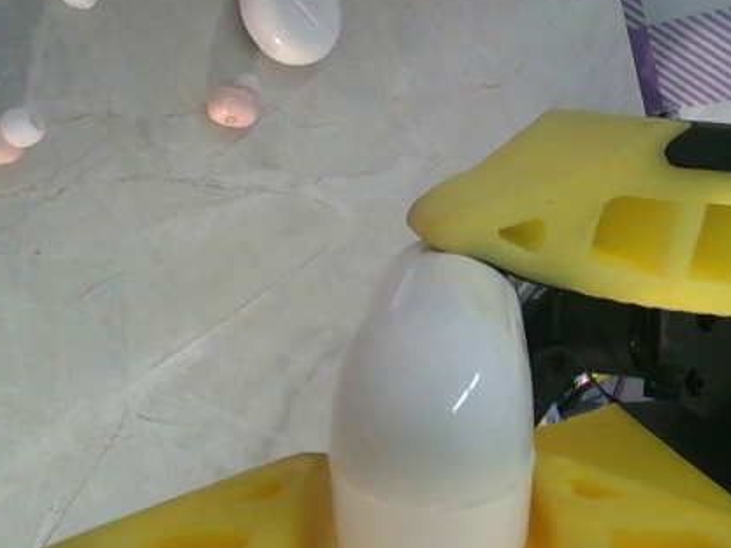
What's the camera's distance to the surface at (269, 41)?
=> About 28.5 centimeters.
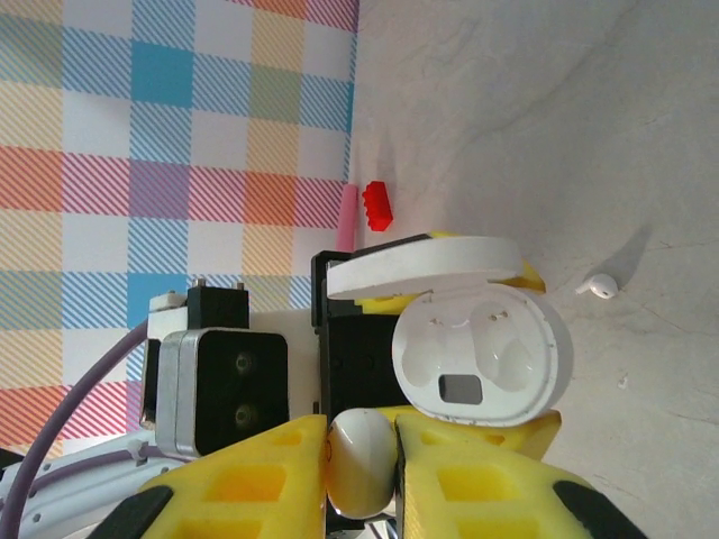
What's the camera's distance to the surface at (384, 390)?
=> About 18.0 centimeters.
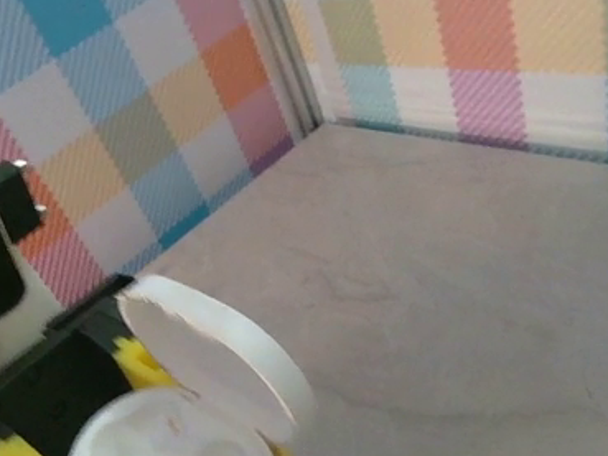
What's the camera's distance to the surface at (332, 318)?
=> About 60.7 centimeters.
